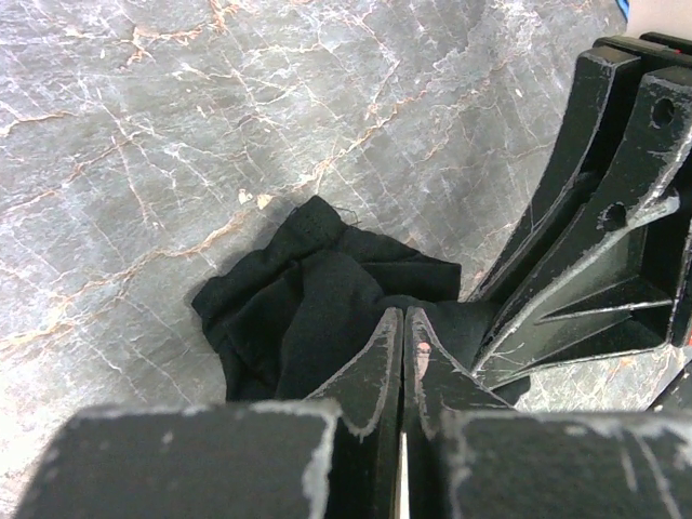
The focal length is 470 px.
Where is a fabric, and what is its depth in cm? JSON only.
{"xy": [290, 310], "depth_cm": 16.3}
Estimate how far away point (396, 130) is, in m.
0.213
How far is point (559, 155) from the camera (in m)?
0.164
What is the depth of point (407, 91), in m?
0.218
